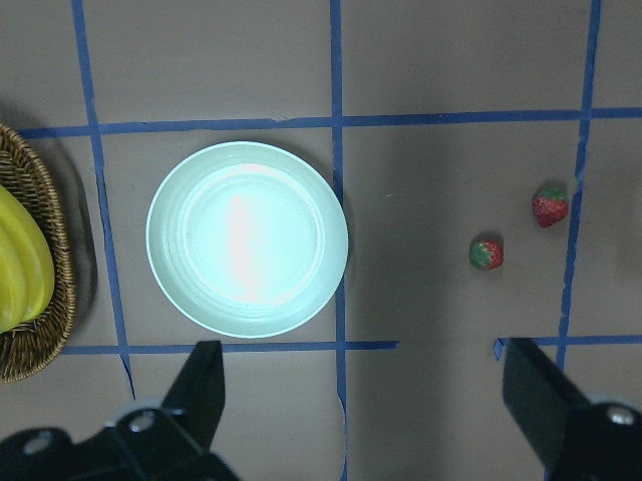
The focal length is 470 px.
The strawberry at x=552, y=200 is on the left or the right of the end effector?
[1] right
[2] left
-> [1] right
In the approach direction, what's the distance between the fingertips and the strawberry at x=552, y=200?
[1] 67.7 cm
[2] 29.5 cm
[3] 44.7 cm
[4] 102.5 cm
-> [2] 29.5 cm
